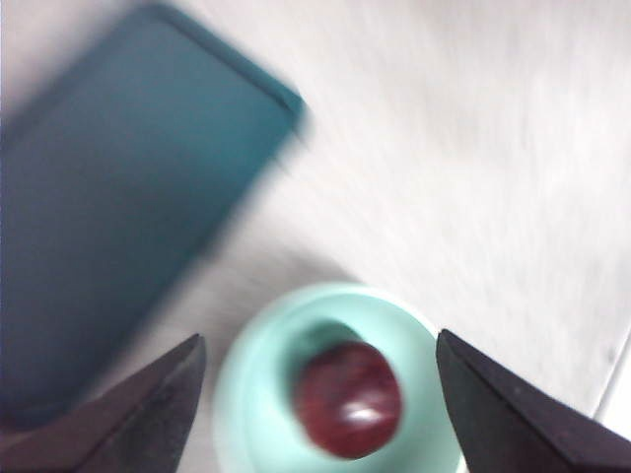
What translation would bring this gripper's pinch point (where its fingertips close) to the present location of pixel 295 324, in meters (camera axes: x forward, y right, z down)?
(0.149, -0.018, 0.024)

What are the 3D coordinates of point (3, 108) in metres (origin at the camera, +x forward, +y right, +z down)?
(0.302, -0.216, -0.087)

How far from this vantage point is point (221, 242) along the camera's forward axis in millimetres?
293

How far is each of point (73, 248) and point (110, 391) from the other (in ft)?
0.726

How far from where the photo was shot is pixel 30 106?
0.303m

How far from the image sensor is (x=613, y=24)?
1.273 ft

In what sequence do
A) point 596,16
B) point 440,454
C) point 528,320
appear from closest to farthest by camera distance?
point 440,454, point 528,320, point 596,16

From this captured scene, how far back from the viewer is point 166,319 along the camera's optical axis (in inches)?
10.91

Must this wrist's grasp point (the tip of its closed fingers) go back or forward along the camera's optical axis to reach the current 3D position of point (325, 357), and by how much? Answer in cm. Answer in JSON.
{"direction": "forward", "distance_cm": 11.7}

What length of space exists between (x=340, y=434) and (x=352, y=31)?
0.959 ft

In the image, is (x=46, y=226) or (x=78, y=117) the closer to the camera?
(x=46, y=226)

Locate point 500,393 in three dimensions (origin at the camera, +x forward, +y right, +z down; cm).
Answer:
(8.7, 3.4, 3.0)

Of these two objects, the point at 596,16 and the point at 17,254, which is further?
the point at 596,16

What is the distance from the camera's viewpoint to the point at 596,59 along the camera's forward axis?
1.231 ft

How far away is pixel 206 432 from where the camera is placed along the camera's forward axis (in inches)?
10.33

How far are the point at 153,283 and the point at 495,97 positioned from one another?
28.8cm

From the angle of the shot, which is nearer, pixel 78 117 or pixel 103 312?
pixel 103 312

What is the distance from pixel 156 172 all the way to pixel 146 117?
0.139 ft

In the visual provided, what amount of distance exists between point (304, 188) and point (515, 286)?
16.1 centimetres

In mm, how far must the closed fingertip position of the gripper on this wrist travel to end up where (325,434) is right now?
123

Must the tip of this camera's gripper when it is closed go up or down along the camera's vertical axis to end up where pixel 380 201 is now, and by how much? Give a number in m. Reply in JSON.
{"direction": "up", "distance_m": 0.055}

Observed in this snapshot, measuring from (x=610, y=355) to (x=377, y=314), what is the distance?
16.9 centimetres

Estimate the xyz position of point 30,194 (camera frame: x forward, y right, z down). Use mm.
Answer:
(287, -187, -27)

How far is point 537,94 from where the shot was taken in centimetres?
35.9

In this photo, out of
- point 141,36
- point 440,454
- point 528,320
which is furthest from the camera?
point 141,36

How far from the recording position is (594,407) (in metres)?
0.292

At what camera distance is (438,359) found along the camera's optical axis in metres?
0.121
